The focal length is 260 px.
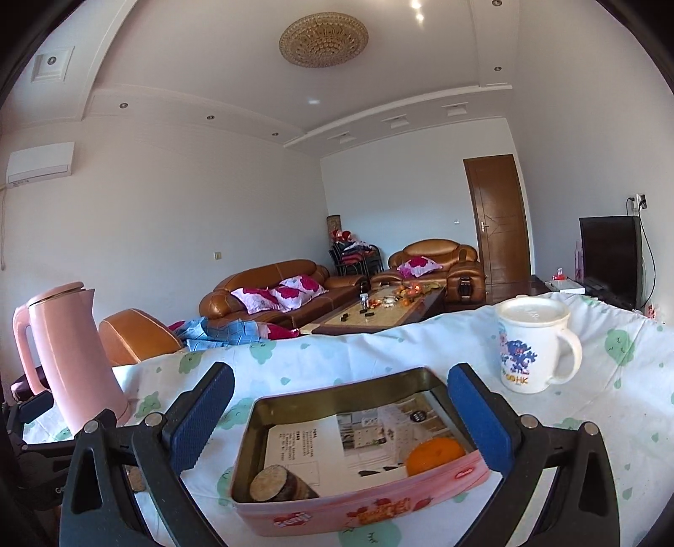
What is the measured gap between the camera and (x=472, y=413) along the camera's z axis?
0.270 feet

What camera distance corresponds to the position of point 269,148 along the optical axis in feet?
11.658

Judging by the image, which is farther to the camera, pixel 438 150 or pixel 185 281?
pixel 438 150

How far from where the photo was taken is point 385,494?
126 mm

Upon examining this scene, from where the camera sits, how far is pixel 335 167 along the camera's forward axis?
15.048ft

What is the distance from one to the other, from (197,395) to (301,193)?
4458 mm

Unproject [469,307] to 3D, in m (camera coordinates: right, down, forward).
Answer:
(1.580, 0.211, 2.871)

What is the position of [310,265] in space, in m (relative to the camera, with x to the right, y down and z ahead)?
(-0.436, -0.357, 3.783)

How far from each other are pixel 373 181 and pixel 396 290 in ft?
9.560

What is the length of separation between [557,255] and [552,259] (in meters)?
0.284

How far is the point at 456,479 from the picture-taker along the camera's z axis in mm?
134

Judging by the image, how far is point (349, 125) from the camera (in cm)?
343.0

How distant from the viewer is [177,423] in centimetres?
6.3

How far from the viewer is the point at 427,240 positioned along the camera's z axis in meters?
3.831

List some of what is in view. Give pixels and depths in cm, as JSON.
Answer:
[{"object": "white lidded mug", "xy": [533, 344], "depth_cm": 21.4}, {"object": "pink tin box", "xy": [358, 511], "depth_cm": 12.7}]

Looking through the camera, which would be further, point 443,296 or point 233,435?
point 443,296

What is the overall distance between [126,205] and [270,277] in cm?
193.2

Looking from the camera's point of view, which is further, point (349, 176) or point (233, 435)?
point (349, 176)
